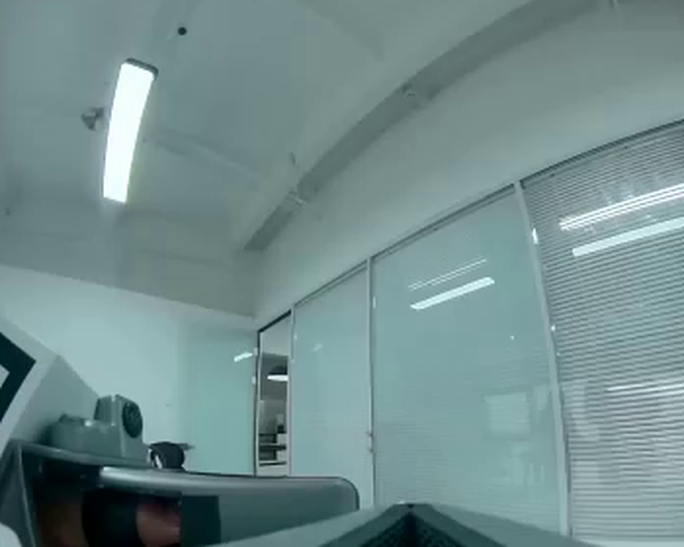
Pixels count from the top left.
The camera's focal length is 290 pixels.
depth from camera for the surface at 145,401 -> 2.30 meters
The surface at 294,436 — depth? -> 2.07 meters
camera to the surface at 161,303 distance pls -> 2.77 meters
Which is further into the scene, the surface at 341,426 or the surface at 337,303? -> the surface at 337,303
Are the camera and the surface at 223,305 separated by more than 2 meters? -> yes
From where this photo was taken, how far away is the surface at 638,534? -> 0.39 meters
